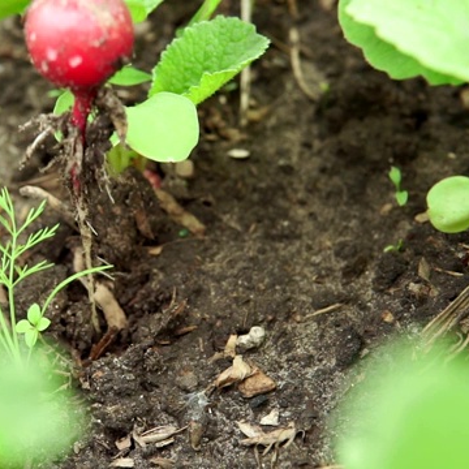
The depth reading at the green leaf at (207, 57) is 33.1 cm.
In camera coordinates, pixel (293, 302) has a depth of 33.5 cm.
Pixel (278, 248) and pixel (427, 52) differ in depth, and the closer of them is pixel (427, 52).
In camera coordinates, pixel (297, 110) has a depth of 38.4 cm.
